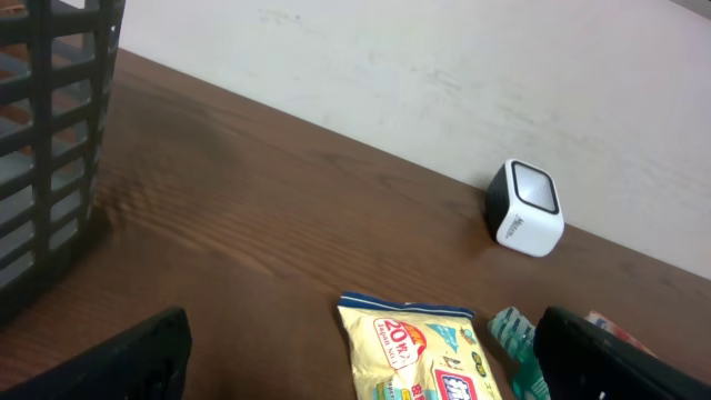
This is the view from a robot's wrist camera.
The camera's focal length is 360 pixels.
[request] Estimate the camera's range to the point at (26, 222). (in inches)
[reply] About 7.0 in.
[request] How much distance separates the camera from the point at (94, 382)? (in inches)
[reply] About 2.6 in.
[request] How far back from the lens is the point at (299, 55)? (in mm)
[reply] About 553 mm.
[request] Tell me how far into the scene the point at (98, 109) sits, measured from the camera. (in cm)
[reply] About 18.9 cm.
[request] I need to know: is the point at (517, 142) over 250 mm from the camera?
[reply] Yes.
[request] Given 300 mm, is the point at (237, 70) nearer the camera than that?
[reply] No.
